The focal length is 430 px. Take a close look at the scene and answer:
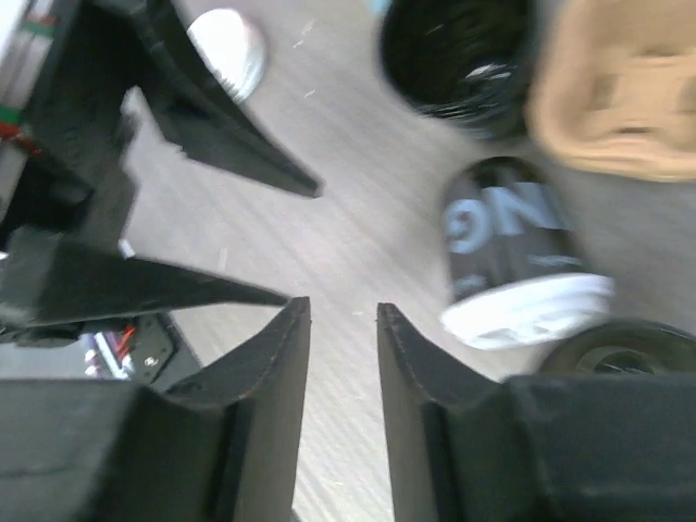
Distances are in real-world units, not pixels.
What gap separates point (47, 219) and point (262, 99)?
32.5cm

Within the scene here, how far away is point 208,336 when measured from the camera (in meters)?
0.447

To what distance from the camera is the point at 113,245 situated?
0.181 metres

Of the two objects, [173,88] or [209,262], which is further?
[209,262]

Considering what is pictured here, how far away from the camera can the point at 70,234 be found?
145mm

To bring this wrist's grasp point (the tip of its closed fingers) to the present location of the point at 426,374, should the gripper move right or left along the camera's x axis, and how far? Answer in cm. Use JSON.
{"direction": "right", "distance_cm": 1.8}

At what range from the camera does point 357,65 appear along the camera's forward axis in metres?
0.372

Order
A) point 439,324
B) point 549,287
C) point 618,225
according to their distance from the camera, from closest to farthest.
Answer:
point 549,287, point 618,225, point 439,324

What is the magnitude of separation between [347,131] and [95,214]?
10.04 inches

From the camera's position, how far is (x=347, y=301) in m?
0.361

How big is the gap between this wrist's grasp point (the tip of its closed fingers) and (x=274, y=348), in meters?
0.054

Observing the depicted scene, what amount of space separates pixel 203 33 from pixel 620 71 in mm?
381

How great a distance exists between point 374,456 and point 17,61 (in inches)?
12.93

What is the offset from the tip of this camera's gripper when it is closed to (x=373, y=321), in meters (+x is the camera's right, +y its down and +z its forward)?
(0.022, 0.032, 0.198)

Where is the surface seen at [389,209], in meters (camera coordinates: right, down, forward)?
(0.033, -0.041, 0.347)

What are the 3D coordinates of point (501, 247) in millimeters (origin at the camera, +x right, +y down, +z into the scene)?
(81, -7, 225)

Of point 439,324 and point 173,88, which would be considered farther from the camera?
point 439,324

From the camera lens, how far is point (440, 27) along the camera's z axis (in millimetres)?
264

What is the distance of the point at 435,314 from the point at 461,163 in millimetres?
115

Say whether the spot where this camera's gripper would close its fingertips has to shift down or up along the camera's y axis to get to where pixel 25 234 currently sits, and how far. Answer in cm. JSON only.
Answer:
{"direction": "up", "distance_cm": 2.5}

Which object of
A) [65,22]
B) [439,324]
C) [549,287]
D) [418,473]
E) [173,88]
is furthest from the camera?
[439,324]

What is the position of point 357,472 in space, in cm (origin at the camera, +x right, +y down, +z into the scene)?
(0.6, 17.3, 34.5)

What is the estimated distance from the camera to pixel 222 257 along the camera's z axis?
443 mm

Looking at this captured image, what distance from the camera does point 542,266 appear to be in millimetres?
210

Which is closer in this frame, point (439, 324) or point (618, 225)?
point (618, 225)

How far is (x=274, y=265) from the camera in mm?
406

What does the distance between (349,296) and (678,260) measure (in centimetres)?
22.6
